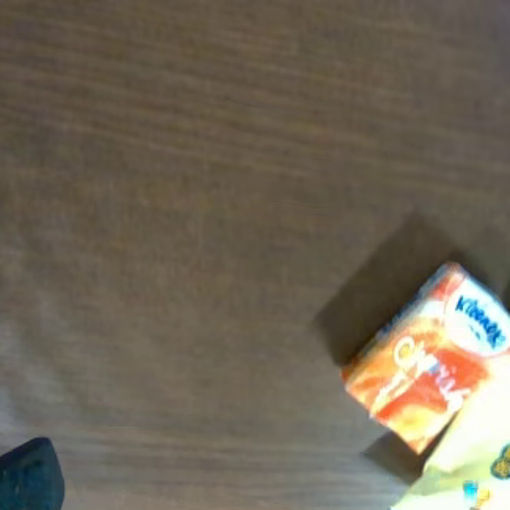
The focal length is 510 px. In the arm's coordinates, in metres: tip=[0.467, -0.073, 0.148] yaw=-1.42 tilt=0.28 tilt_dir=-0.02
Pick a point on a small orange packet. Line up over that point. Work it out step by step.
Small orange packet: pixel (419, 367)
Spot straight below the gripper: (297, 295)
Gap right in the picture ~ 0.055 m
Gap up in the picture ~ -0.027 m
Picture right, in the arm's axes = (cos(yaw), sin(yaw)) = (cos(-1.42), sin(-1.42)) = (0.150, -0.989)
Picture up, in the arm's axes = (-sin(yaw), cos(yaw)) = (0.989, 0.150)
Move = gap right * picture right + gap up * picture up = 0.055 * (0.150, -0.989) + (-0.027) * (0.989, 0.150) = (-0.018, -0.058) m
Target = tip + move = (0.467, -0.073) + (-0.018, -0.058) = (0.449, -0.131) m
Length of the move = sqrt((-0.018)**2 + (-0.058)**2) = 0.061 m
Already lined up (within 0.02 m)? 0.061 >= 0.02, so no
